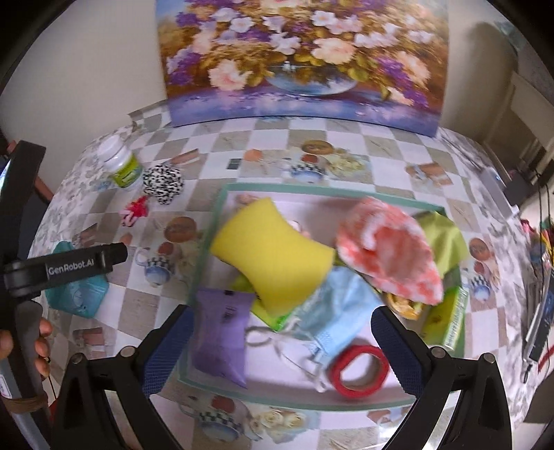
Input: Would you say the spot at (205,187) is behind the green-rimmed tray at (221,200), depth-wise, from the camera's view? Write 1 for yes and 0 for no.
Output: 1
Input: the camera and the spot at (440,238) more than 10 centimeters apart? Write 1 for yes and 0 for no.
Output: 1
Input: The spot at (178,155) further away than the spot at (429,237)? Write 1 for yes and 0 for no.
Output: 1
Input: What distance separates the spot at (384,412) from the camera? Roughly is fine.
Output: 15 centimeters
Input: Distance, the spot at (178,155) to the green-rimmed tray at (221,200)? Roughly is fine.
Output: 19 centimeters
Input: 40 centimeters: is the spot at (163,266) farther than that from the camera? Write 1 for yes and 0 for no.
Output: 0
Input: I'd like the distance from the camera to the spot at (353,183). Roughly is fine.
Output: 28 centimeters
